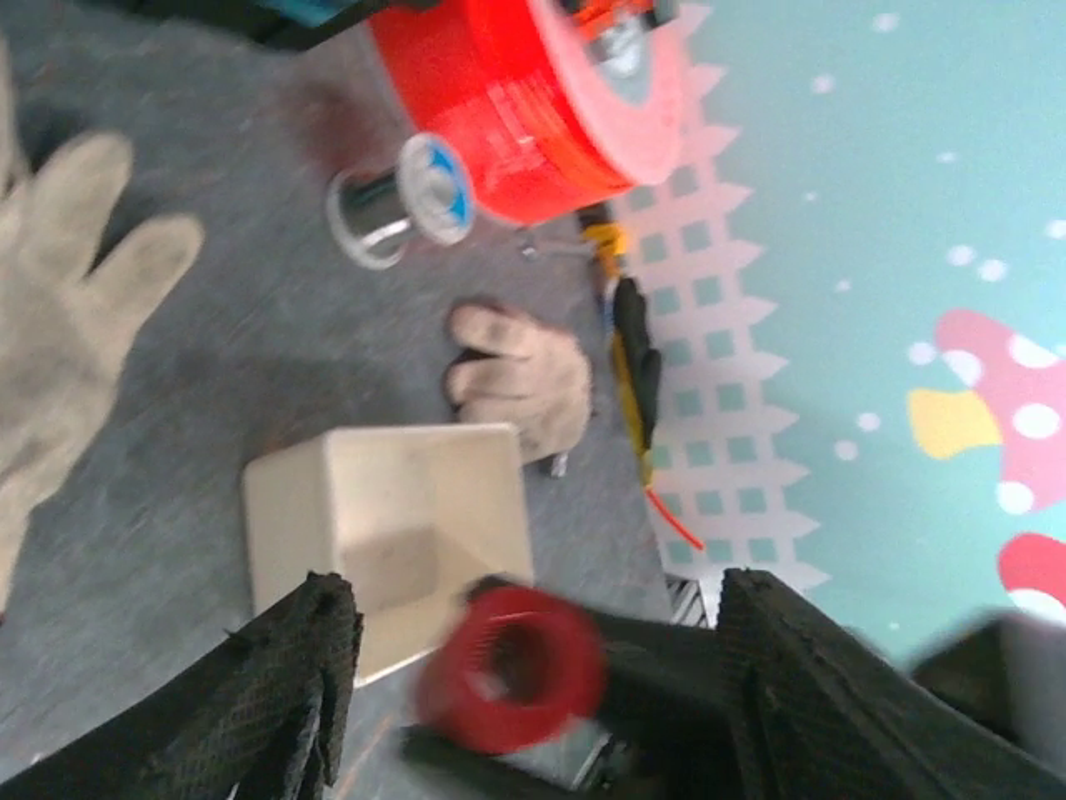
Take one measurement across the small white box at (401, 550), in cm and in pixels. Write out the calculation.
Real size ≈ 15.6 cm
Endpoints: (250, 566), (527, 538)
Apparent size = √((527 - 250)² + (566 - 538)²) = 278 px
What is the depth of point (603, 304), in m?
0.704
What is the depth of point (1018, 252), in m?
0.591
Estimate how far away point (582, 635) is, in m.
0.141
